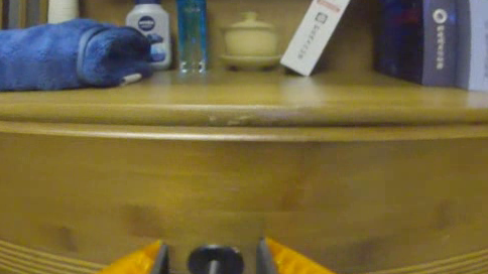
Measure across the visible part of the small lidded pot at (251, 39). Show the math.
Physical size ~ 6.8 cm
Opposite edges: (223, 40), (278, 40)
Apparent size = 278 - 223 = 55 px
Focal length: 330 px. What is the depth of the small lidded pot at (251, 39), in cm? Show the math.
Distance from the camera = focal length * physical size / apparent size = 330 * 6.8 / 55 = 40.8 cm
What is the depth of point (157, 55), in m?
0.43
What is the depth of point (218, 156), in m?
0.15
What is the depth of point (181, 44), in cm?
42.4
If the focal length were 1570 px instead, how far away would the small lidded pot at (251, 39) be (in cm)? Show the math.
Distance from the camera = focal length * physical size / apparent size = 1570 * 6.8 / 55 = 194.1 cm
